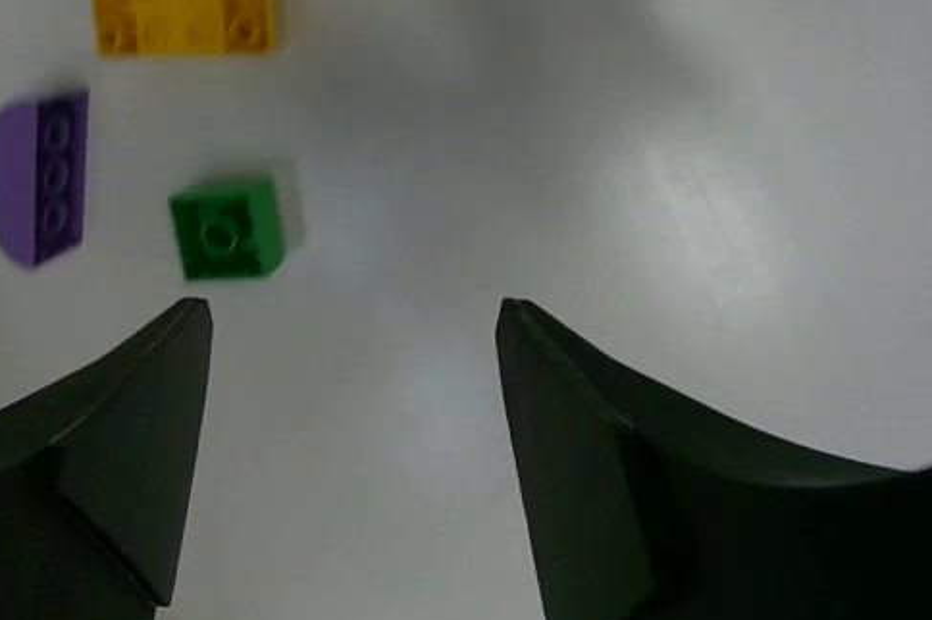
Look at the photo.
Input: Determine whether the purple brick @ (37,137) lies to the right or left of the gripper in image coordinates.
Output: Left
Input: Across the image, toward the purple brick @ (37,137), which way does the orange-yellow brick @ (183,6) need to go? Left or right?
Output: Left
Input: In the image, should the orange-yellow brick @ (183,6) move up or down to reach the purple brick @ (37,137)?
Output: Down
